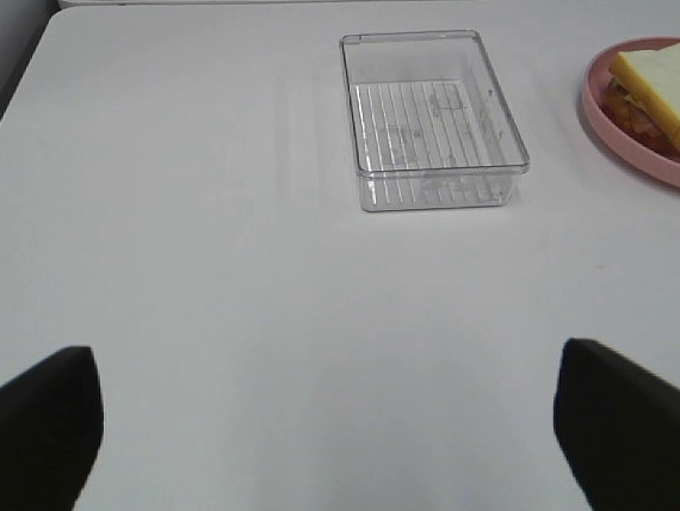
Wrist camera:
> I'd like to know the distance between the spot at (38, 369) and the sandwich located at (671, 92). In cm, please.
around 54.4 cm
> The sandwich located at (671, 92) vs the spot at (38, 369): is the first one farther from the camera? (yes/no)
yes
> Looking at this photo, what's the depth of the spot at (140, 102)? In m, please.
around 0.562 m
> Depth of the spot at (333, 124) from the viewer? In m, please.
around 0.548 m
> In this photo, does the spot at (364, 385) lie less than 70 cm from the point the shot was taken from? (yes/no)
yes
